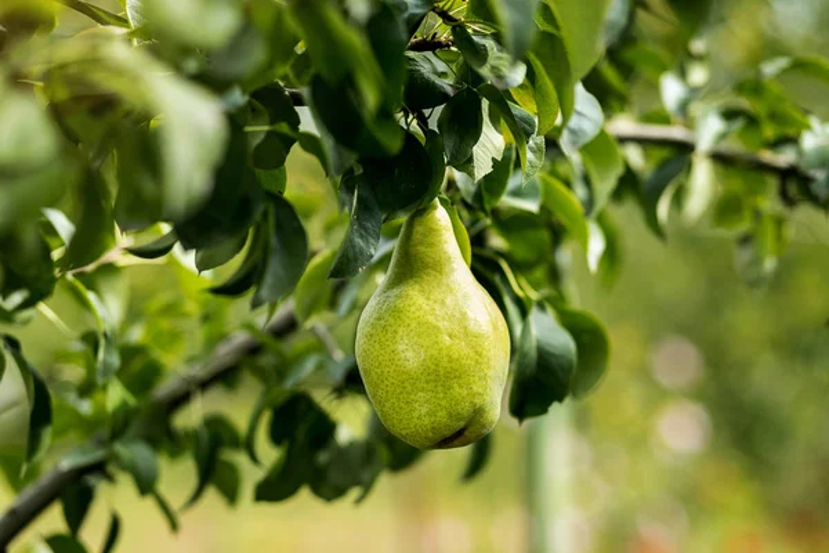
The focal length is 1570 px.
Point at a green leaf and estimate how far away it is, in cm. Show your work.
Location: (225, 201)
Edges: (202, 246), (246, 137)
Span in the image = √((246 - 202)² + (246 - 137)²) = 118 px
True span ≈ 4.3 cm
Distance = focal length · true span / span in the image = 1570 · 4.3 / 118 = 57.2 cm
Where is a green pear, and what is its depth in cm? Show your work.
Location: (434, 342)
Edges: (420, 209), (442, 447)
Span in the image = √((442 - 420)² + (447 - 209)²) = 239 px
True span ≈ 10.1 cm
Distance = focal length · true span / span in the image = 1570 · 10.1 / 239 = 66.3 cm
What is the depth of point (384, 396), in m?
0.662
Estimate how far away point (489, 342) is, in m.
0.673
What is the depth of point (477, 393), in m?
0.665
